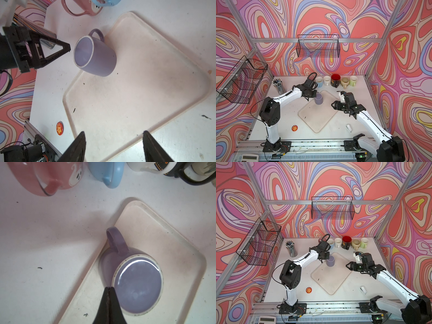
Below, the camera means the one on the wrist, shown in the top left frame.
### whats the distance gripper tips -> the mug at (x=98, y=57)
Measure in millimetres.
Around 161 mm

